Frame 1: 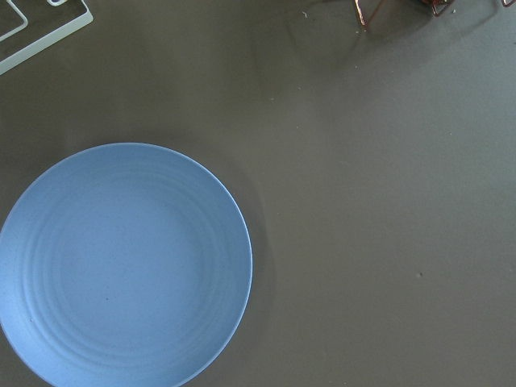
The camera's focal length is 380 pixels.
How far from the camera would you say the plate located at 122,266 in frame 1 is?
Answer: approximately 35.5 centimeters
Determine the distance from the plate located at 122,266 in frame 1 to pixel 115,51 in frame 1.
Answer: approximately 22.2 centimeters
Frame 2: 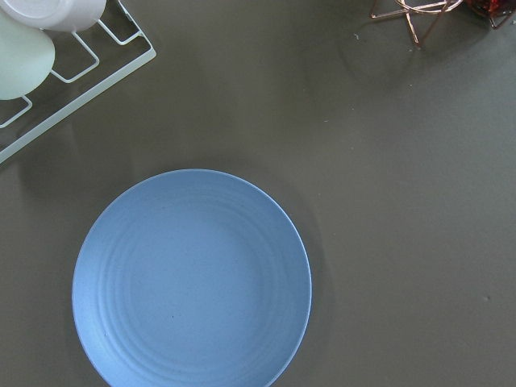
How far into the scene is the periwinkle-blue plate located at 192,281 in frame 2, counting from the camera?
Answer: approximately 37.6 centimeters
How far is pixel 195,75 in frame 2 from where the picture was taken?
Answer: approximately 42.1 centimeters
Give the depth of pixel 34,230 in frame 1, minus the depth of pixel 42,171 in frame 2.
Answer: -6.5 centimeters
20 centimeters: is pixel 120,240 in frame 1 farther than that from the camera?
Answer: yes
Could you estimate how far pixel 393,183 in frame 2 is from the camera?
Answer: approximately 38.9 centimeters
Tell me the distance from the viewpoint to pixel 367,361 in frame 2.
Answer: approximately 35.8 centimeters
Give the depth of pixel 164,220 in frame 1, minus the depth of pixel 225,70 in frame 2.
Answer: -5.6 centimeters
